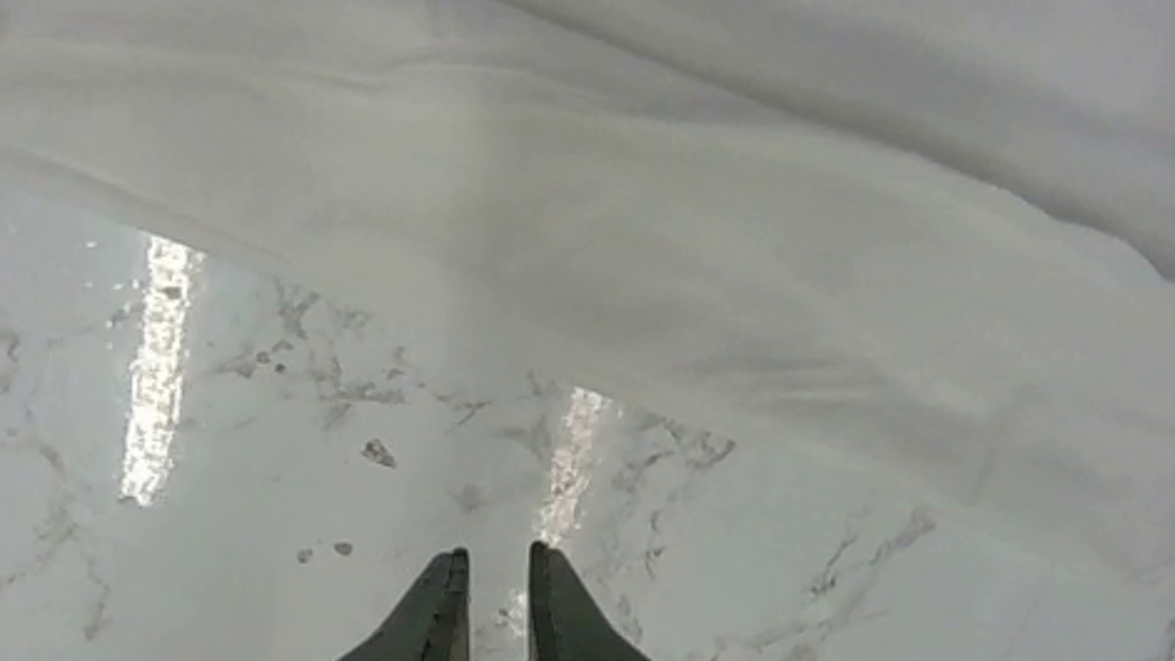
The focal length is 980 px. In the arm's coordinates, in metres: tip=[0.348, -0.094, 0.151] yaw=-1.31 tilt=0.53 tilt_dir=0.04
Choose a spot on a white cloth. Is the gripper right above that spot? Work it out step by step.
White cloth: at (96, 23)
Going straight down, the gripper lands at: (436, 345)
Offset right in the image ~ -0.081 m
Offset up in the image ~ 0.085 m
Image right, in the arm's axes = (cos(yaw), sin(yaw)) = (cos(-1.31), sin(-1.31)) = (0.258, -0.966)
Image up, in the arm's axes = (-sin(yaw), cos(yaw)) = (0.966, 0.258)
Move = offset right * image right + offset up * image up = -0.081 * (0.258, -0.966) + 0.085 * (0.966, 0.258) = (0.061, 0.100) m
New position = tip + move = (0.348, -0.094) + (0.061, 0.100) = (0.409, 0.006) m
Length of the move = sqrt(0.061**2 + 0.100**2) = 0.117 m
Lined up (within 0.02 m)? 0.117 >= 0.02, so no
